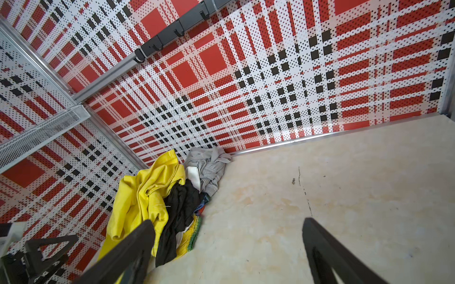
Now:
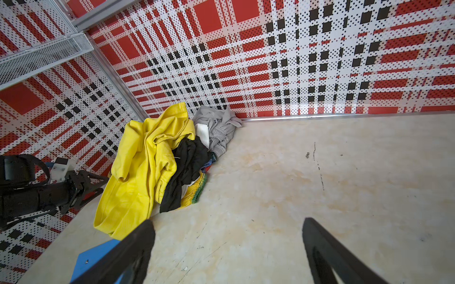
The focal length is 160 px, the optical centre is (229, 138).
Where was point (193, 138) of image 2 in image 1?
[183, 182]
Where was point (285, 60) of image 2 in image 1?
[258, 97]
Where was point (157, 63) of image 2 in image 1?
[147, 117]
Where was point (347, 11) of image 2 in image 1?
[298, 52]
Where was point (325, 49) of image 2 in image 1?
[290, 83]
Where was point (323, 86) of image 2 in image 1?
[298, 113]
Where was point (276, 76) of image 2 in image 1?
[254, 111]
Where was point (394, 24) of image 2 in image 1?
[339, 56]
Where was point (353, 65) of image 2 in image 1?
[318, 92]
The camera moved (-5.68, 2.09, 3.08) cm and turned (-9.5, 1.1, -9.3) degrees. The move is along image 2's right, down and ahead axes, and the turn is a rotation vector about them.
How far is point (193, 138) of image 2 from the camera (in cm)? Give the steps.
Match in image 1: (183, 182)
Lens distortion: small
Without the rotation = (183, 182) rotated by (9.5, -1.1, 9.3) degrees = (177, 147)
Disparity in x = 177 - 193 = -16 px
Pixels from centre = 177 - 229 = -52 px
Depth = (focal length · move right - pixels from centre · move ahead) / disparity = (160 · (-5.68) - (-52) · 3.08) / (-16) = (-908.8 - (-160.16)) / (-16) = -748.64 / (-16) = 46.8 cm
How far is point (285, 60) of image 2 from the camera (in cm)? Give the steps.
Match in image 1: (258, 97)
Lens distortion: small, but non-square pixels can throw off triangulation
Depth ≈ 49.1 cm
